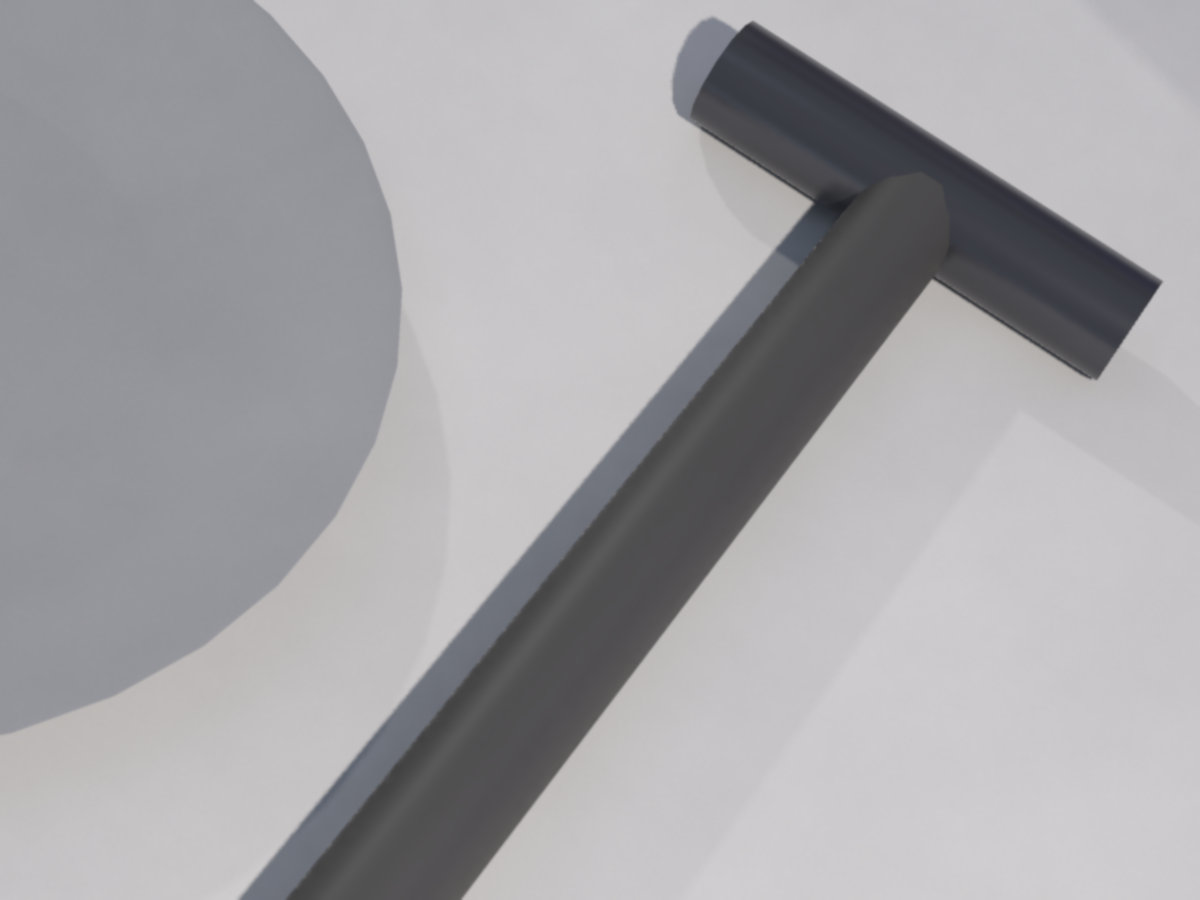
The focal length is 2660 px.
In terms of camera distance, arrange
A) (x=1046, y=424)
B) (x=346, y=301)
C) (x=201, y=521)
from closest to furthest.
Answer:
(x=201, y=521) < (x=346, y=301) < (x=1046, y=424)

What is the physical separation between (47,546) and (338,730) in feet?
0.22

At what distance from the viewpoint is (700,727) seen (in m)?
0.53

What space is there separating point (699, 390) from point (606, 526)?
0.156ft

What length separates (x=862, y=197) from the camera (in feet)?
1.94

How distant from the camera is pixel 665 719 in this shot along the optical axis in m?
0.53

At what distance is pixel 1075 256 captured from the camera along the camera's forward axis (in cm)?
58.6

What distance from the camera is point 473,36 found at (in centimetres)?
61.7

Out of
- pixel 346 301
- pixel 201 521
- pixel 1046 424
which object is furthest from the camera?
pixel 1046 424

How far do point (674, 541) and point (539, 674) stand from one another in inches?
1.70

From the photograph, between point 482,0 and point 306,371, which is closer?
point 306,371

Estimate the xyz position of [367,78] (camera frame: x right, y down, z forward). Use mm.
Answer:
(-53, -84, 602)

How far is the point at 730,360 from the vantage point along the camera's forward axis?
55.5cm

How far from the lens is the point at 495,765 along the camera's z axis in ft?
1.59

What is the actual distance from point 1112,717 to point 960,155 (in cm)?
13.2

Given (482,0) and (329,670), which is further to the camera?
(482,0)

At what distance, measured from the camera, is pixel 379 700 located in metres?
0.51

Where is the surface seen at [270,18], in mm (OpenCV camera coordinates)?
(-72, -94, 578)

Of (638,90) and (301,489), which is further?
(638,90)

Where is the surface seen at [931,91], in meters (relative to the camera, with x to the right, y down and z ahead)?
(0.080, -0.087, 0.642)

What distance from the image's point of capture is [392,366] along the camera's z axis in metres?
0.53

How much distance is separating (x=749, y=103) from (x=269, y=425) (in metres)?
0.14

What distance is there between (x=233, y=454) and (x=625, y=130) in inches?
5.50
